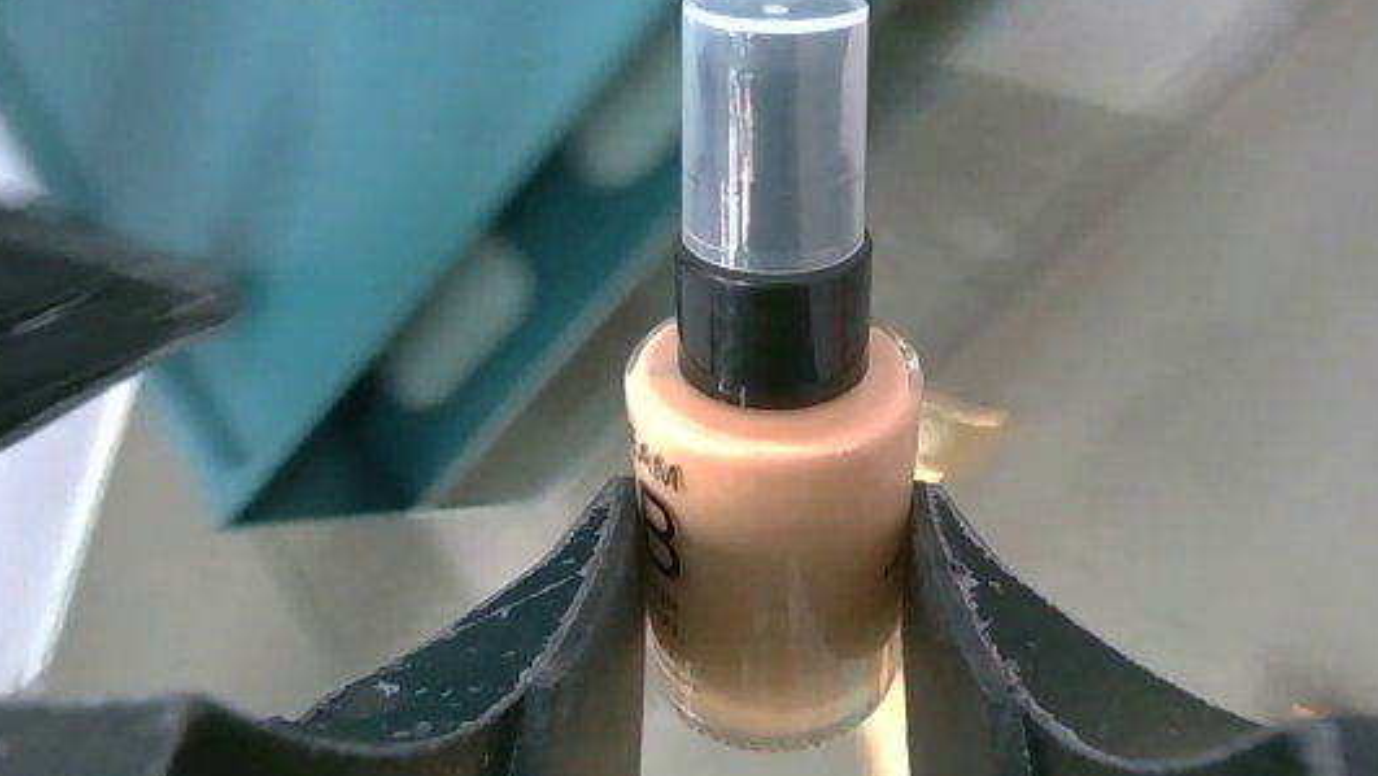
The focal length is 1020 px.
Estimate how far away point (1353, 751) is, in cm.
3.4
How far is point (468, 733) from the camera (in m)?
0.06
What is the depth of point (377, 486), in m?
0.35
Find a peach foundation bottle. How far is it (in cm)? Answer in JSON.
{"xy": [774, 408], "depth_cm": 11.9}
